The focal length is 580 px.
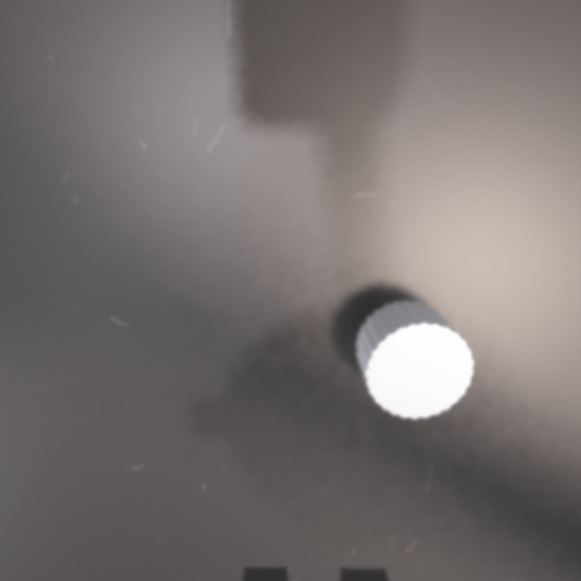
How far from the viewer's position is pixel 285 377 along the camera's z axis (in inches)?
7.81

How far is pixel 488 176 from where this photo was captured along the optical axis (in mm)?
180

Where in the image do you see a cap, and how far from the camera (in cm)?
(413, 358), 17.5 cm

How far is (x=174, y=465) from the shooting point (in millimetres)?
208

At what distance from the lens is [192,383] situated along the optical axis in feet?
0.647

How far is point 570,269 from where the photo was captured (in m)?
0.191

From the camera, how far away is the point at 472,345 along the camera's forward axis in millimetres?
198

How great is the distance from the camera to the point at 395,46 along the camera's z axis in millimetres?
167

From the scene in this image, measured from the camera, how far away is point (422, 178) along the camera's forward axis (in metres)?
0.179
